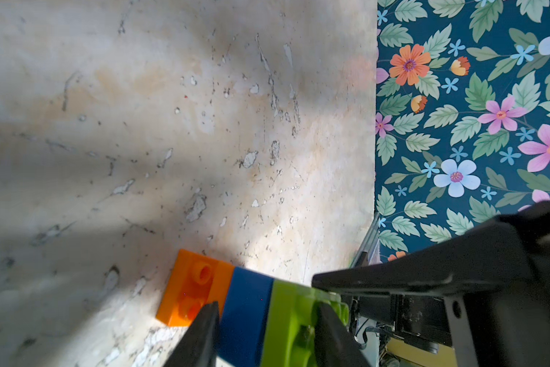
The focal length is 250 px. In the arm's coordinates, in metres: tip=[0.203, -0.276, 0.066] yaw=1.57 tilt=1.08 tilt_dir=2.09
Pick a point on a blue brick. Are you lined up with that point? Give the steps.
Blue brick: pixel (245, 320)
Where the gripper would land, going straight down: (268, 315)
Error right in the image: about -0.008 m
Error up in the image: about 0.000 m
Image right, in the arm's axes = (cos(yaw), sin(yaw)) = (cos(1.57), sin(1.57)) = (0.001, 1.000)
Image up, in the arm's axes = (-sin(yaw), cos(yaw)) = (-1.000, 0.001)
Move = error right * image right + error up * image up = -0.008 * (0.001, 1.000) + 0.000 * (-1.000, 0.001) = (0.000, -0.008) m
Target = tip + move = (0.203, -0.276) + (0.000, -0.008) = (0.203, -0.284) m
Length of the move = sqrt(0.000^2 + (-0.008)^2) = 0.008 m
Lined up (within 0.02 m)? 0.008 < 0.02, so yes
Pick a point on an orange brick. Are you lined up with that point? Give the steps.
Orange brick: pixel (192, 290)
Where the gripper would land, going straight down: (268, 315)
Error right in the image: about -0.003 m
Error up in the image: about 0.001 m
Image right, in the arm's axes = (cos(yaw), sin(yaw)) = (cos(1.57), sin(1.57)) = (0.001, 1.000)
Image up, in the arm's axes = (-sin(yaw), cos(yaw)) = (-1.000, 0.001)
Move = error right * image right + error up * image up = -0.003 * (0.001, 1.000) + 0.001 * (-1.000, 0.001) = (-0.001, -0.003) m
Target = tip + move = (0.203, -0.276) + (-0.001, -0.003) = (0.202, -0.279) m
Length of the move = sqrt((-0.001)^2 + (-0.003)^2) = 0.003 m
Lined up (within 0.02 m)? 0.003 < 0.02, so yes
